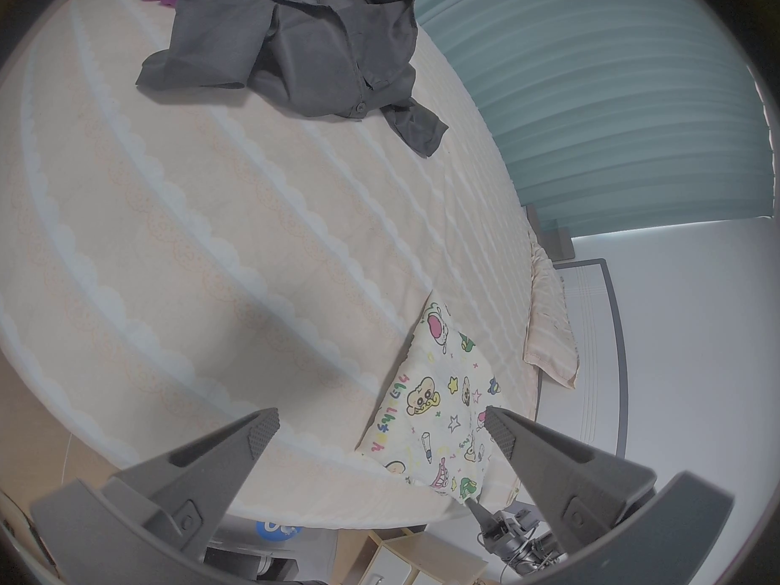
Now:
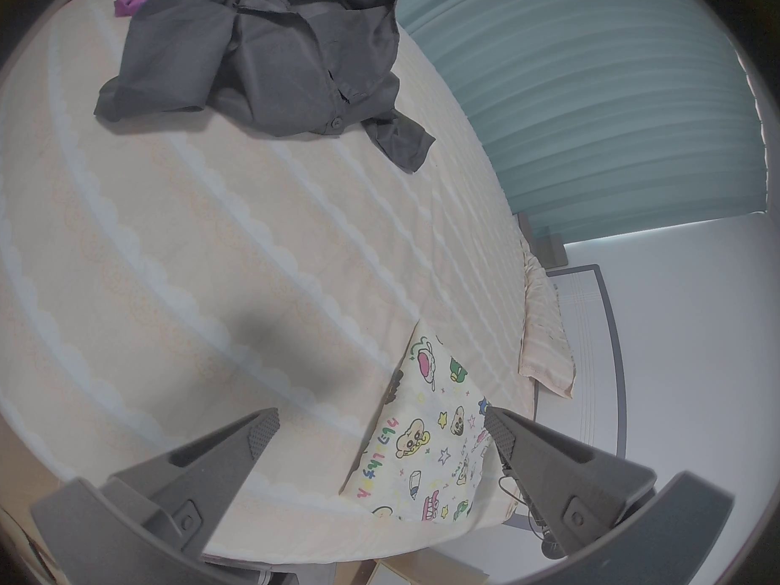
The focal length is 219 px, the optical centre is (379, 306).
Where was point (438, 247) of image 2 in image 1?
[450, 227]
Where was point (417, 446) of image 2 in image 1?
[427, 406]
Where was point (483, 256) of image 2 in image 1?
[491, 241]
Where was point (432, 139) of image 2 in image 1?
[446, 127]
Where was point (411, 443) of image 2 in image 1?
[421, 401]
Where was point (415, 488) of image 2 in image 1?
[425, 451]
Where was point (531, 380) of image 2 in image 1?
[535, 368]
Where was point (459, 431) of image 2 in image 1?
[467, 402]
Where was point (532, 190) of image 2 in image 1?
[541, 182]
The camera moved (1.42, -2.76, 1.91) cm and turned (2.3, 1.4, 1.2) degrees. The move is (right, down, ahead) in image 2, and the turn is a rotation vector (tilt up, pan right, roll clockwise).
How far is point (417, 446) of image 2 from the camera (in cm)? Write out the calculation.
Same point in image 1: (427, 406)
Lens distortion: too large to triangulate
Depth ~ 20.5 cm
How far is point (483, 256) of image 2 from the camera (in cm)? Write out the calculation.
Same point in image 1: (491, 241)
Lens distortion: too large to triangulate
Depth ~ 51.0 cm
